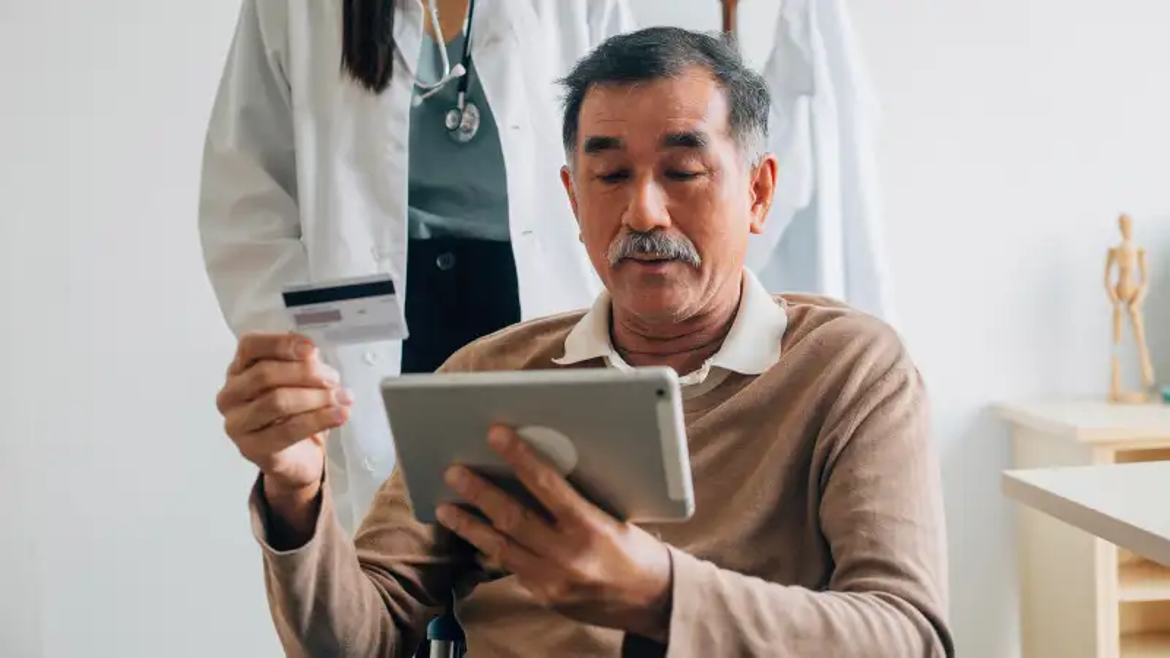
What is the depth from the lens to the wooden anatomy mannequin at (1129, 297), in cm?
218.9
